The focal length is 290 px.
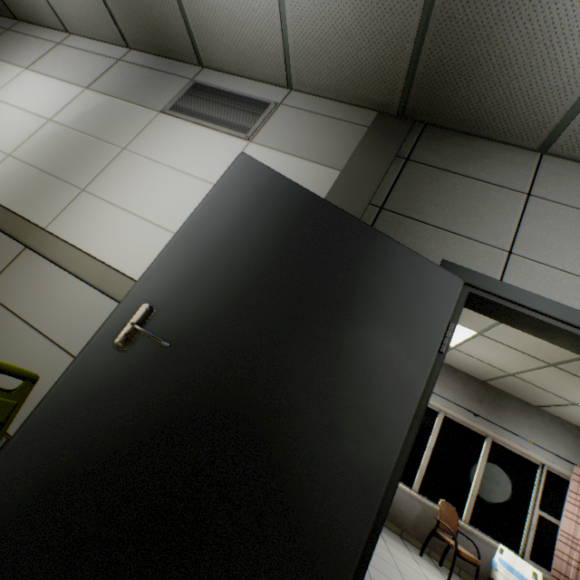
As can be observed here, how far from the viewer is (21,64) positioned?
3.27 metres

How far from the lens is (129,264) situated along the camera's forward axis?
6.61 feet

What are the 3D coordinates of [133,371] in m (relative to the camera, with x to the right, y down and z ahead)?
(-0.67, 0.35, 1.25)

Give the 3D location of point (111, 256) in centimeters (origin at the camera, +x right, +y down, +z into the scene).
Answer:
(-126, -24, 206)

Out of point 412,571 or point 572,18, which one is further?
point 412,571

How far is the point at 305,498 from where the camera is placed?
1211 millimetres

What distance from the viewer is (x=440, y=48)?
1810 mm

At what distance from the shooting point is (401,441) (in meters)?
1.33

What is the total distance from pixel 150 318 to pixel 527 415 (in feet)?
23.8

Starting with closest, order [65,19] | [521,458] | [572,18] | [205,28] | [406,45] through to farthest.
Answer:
[572,18] < [406,45] < [205,28] < [65,19] < [521,458]

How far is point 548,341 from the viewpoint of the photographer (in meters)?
1.70

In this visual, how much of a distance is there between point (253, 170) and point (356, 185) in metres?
0.81

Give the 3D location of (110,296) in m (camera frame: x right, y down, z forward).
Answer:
(-1.16, 0.04, 1.87)

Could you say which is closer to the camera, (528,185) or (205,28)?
(528,185)

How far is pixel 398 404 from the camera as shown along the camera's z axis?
1.37 m

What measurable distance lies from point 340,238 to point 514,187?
4.43 feet

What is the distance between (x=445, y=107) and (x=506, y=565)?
615 cm

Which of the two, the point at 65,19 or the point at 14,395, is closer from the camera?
the point at 14,395

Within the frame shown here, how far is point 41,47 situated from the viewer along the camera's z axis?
11.1 ft

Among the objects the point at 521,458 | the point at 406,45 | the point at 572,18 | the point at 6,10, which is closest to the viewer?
the point at 572,18

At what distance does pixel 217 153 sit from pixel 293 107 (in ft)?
2.58

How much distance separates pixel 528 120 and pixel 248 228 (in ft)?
6.49

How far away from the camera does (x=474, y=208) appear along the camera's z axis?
1.91 m
